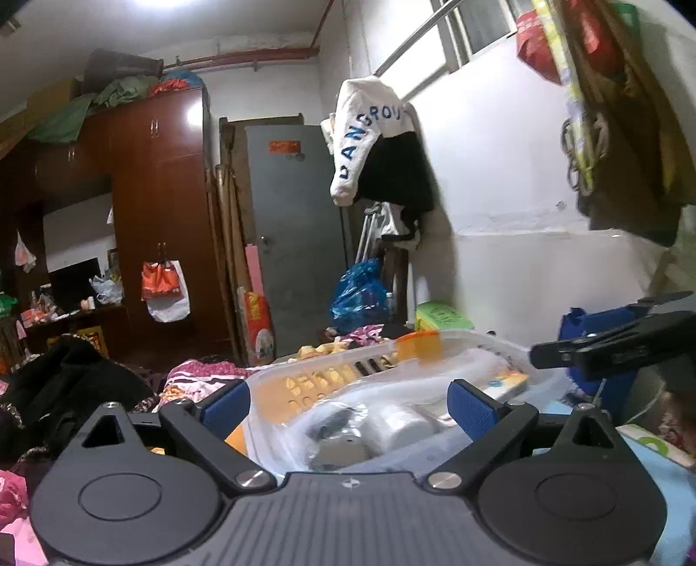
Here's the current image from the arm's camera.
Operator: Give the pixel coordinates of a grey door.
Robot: (296,235)
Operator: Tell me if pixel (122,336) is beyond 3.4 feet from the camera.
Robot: Yes.
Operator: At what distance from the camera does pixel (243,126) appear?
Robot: 8.1 feet.
